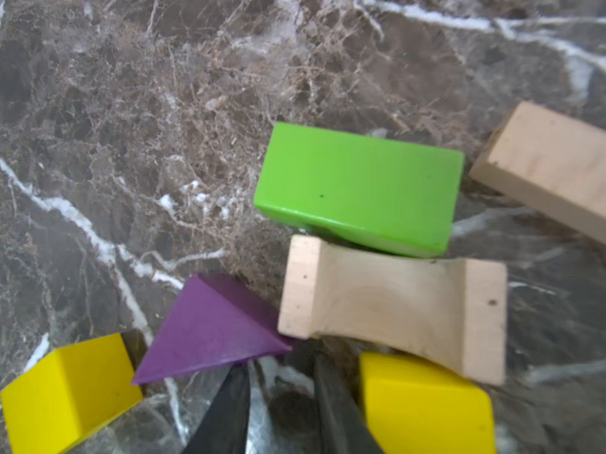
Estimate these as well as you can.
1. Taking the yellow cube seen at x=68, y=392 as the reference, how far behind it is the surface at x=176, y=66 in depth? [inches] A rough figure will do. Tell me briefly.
Just about 2 inches.
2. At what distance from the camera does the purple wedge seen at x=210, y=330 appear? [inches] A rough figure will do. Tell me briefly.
Close to 3 inches.
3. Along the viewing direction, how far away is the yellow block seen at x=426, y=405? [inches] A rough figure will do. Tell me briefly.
Roughly 3 inches from the viewpoint.
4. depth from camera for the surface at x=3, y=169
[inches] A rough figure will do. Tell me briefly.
The depth is 6 inches.
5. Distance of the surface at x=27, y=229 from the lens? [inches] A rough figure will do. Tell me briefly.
Around 5 inches.
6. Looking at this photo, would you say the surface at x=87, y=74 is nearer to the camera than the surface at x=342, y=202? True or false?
False
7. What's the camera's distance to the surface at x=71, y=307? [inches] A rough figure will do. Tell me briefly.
I'd say 5 inches.
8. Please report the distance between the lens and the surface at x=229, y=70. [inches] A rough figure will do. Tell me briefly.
It's 5 inches away.
